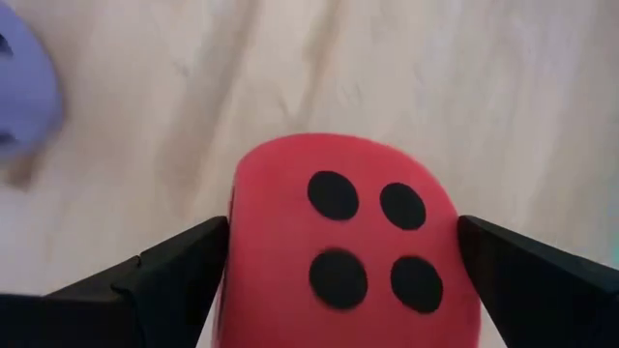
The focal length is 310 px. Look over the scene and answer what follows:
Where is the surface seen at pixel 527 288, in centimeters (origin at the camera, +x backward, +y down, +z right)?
(-7.6, 2.7, 5.2)

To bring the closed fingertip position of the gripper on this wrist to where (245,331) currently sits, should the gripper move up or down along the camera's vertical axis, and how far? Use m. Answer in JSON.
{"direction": "down", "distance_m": 0.017}

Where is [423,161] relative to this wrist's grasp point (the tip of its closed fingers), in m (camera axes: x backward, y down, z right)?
(-0.023, -0.025, 0.037)

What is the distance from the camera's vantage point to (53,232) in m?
0.143

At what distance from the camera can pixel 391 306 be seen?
82 mm

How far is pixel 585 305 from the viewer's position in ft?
0.202

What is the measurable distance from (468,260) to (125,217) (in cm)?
14.0

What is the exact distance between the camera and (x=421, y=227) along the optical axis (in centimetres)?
9.8

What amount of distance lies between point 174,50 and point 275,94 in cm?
4.6

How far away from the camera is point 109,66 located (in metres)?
0.134

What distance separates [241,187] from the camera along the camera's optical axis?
94 millimetres

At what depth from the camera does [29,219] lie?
14.3cm

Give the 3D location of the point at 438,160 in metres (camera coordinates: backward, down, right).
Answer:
(-0.132, -0.007, 0.053)

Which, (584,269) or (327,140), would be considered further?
(327,140)

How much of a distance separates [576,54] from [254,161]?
13.4 cm

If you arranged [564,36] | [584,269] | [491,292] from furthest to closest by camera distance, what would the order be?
[564,36] > [491,292] > [584,269]

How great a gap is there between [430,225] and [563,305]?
39 millimetres

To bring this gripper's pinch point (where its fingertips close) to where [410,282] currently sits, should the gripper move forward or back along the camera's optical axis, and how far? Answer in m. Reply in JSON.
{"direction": "back", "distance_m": 0.022}

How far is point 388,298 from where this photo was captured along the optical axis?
8.3 centimetres

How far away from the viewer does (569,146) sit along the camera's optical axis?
5.08 inches

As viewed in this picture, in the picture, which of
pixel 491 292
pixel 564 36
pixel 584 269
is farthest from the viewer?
pixel 564 36

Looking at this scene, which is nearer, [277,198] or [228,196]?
[277,198]

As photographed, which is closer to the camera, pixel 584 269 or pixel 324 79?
pixel 584 269

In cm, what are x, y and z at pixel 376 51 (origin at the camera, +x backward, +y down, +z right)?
(-12.8, -5.1, 2.7)

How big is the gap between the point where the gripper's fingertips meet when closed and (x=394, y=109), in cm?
5.6

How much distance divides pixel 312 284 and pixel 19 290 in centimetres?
15.6

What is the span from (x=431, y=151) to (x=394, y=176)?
0.037 m
